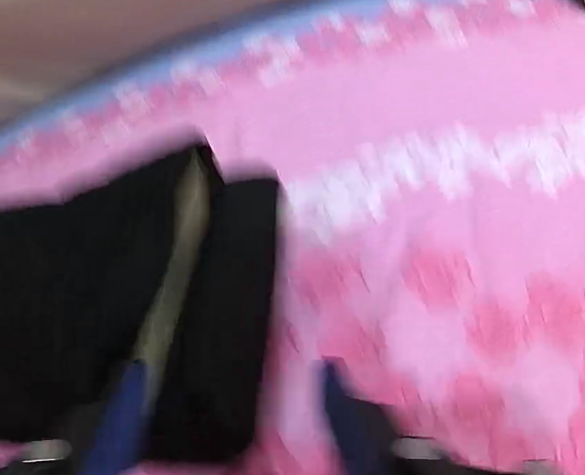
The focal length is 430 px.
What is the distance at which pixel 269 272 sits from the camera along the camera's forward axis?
0.20m

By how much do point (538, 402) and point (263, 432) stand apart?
10.4 cm

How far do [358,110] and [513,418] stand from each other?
0.769 ft

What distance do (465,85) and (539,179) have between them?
118 millimetres

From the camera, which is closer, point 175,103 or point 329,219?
point 329,219

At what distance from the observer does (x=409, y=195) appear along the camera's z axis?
22.5 cm

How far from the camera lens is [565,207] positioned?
0.609ft

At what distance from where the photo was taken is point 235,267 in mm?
208

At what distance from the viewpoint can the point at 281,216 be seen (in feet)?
0.77

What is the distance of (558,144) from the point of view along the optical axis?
8.72 inches

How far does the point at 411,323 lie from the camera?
169mm

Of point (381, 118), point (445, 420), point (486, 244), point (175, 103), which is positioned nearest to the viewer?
point (445, 420)

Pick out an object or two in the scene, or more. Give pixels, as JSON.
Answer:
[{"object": "black pants", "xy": [65, 304]}]

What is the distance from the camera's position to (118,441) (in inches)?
3.37

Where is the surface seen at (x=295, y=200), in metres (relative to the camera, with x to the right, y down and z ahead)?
(0.002, -0.021, 0.248)

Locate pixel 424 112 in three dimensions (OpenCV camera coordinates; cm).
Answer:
(9.2, -8.6, 28.0)

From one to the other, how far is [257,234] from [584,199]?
0.571 ft

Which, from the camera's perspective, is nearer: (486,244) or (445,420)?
(445,420)
